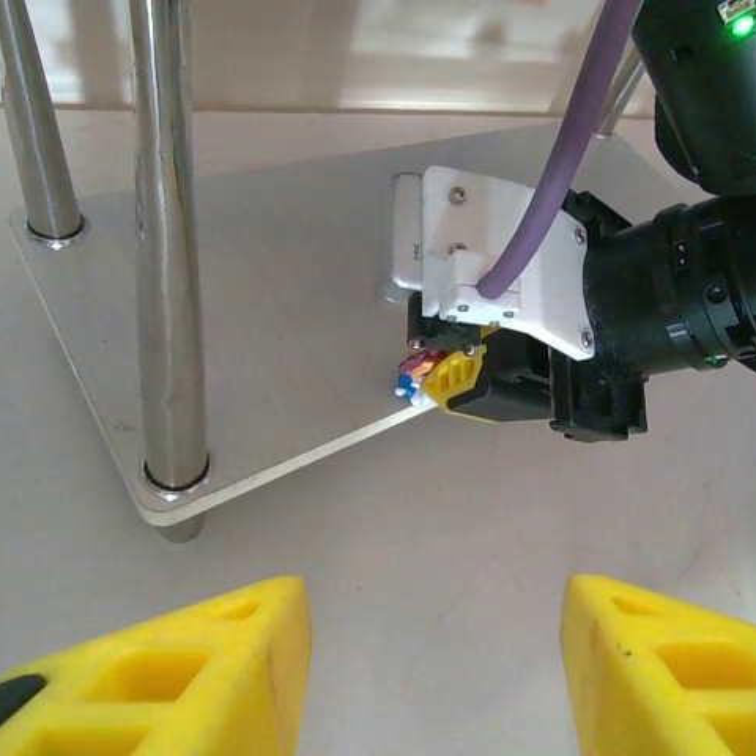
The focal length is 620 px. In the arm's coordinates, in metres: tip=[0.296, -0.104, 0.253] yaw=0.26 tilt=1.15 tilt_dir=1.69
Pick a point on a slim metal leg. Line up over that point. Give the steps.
Slim metal leg: pixel (170, 353)
Where the gripper would land: below the image
Error right in the image ≈ -0.064 m
Error up in the image ≈ 0.097 m
Image right, in the arm's axes = (cos(yaw), sin(yaw)) = (cos(0.26), sin(0.26)) = (0.966, 0.257)
Image up, in the arm's axes = (-sin(yaw), cos(yaw)) = (-0.257, 0.966)
Move = error right * image right + error up * image up = -0.064 * (0.966, 0.257) + 0.097 * (-0.257, 0.966) = (-0.087, 0.077) m
New position = tip + move = (0.296, -0.104) + (-0.087, 0.077) = (0.209, -0.027) m
Distance to move = sqrt((-0.087)^2 + 0.077^2) = 0.116 m
Lined up before the move (within 0.02 m)? 0.116 >= 0.02, so no
